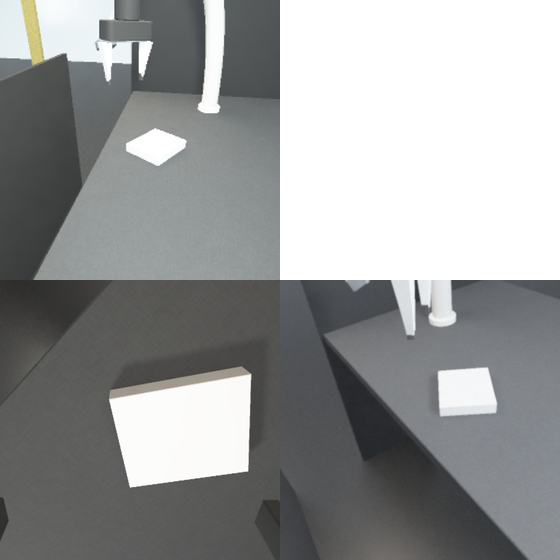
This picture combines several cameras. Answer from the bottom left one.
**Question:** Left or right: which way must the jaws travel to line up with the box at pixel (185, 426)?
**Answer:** Right, that's it.

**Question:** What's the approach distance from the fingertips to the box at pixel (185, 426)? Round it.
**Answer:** I'd say 17 centimeters.

